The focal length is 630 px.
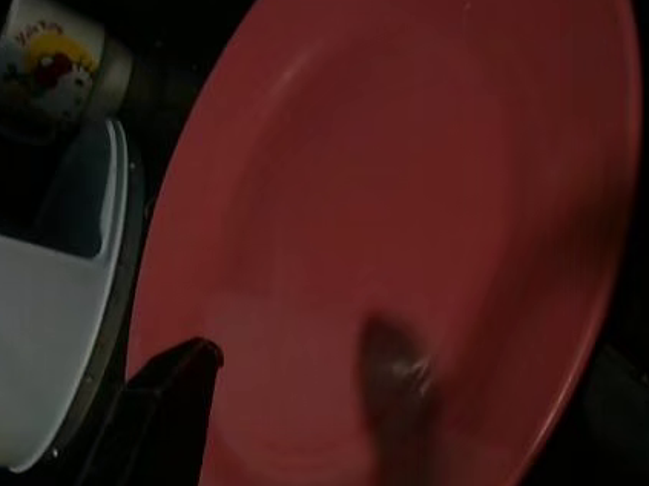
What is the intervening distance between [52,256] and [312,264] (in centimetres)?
18.9

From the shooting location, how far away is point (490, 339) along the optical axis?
0.12m

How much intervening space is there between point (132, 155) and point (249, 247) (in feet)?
0.57

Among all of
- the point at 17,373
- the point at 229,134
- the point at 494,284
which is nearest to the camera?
the point at 494,284

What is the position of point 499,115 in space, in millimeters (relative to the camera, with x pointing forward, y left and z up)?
(141, -39, 29)

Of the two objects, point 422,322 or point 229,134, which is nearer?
point 422,322

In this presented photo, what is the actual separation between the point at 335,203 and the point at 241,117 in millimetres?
89

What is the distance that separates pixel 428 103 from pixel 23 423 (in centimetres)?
28.8

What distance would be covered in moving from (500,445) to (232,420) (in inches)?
4.75

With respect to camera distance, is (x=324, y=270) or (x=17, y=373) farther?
(x=17, y=373)

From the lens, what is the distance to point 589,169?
0.10m

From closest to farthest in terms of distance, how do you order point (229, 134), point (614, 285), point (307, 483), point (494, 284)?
point (614, 285), point (494, 284), point (307, 483), point (229, 134)

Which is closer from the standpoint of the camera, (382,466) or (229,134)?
(382,466)

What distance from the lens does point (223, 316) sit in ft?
0.77

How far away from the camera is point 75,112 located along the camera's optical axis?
45.9 cm

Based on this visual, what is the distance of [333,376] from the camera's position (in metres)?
0.17

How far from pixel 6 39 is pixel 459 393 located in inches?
16.26

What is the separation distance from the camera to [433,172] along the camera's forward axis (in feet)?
0.53

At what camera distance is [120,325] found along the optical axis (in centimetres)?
34.0

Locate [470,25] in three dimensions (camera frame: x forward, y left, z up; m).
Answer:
(0.157, -0.036, 0.054)

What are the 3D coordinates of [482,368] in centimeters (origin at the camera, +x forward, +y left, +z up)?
(11.9, -3.1, -2.4)

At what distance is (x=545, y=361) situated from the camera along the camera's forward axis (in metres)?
0.10

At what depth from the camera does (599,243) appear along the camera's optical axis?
9.5 cm
